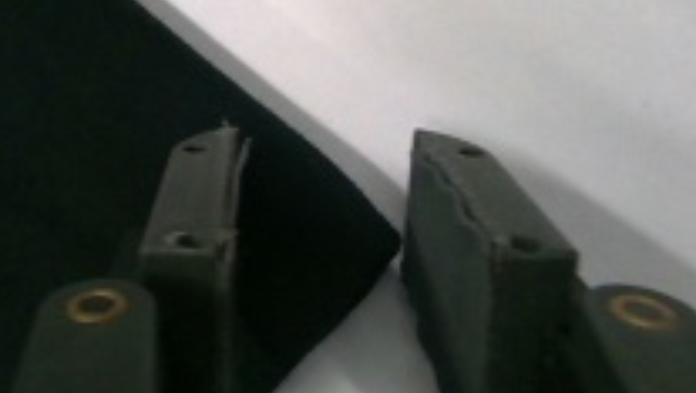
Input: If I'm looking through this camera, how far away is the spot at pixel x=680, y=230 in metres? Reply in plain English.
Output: Relative to the camera, the spot at pixel x=680, y=230 sits at a depth of 0.109 meters.
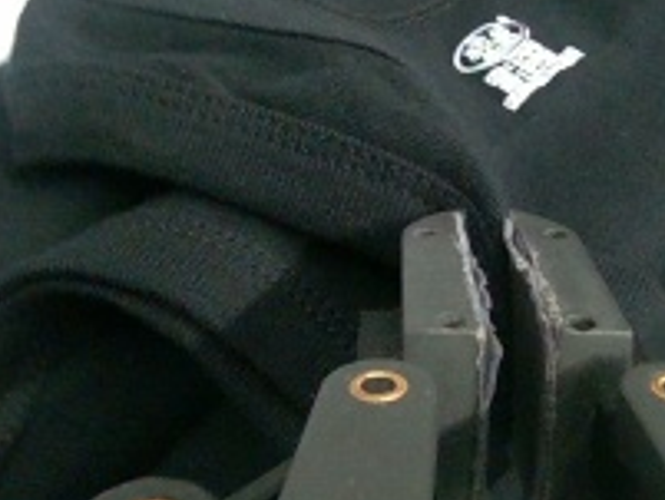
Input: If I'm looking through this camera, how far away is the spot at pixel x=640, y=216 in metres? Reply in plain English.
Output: Relative to the camera, the spot at pixel x=640, y=216 sits at a depth of 0.131 meters.
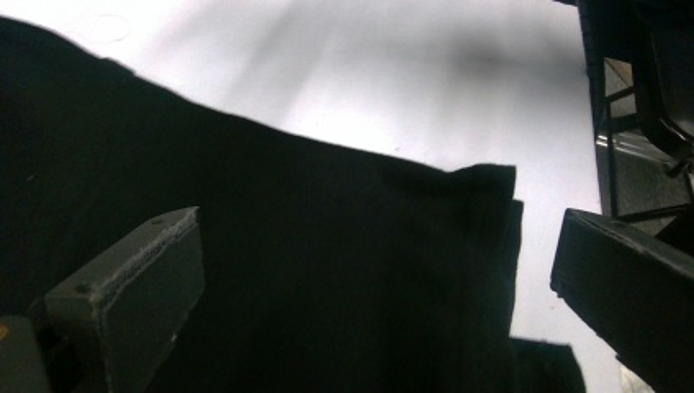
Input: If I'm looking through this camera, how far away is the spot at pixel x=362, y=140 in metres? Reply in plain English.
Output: Relative to the camera, the spot at pixel x=362, y=140 sits at a depth of 0.210 meters.
